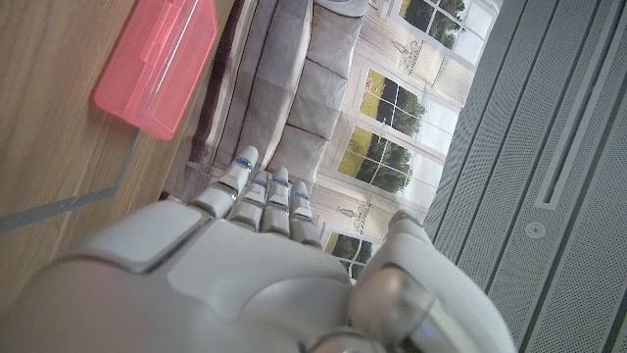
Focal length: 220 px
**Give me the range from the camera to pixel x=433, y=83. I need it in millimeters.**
831 millimeters

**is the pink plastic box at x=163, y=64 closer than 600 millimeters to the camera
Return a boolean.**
true

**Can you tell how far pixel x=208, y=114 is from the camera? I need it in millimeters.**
626 millimeters

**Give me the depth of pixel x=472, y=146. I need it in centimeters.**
156.5 centimeters

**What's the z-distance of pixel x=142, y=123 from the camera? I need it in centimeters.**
26.1 centimeters

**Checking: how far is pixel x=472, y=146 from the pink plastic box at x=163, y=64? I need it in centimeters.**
185.2 centimeters

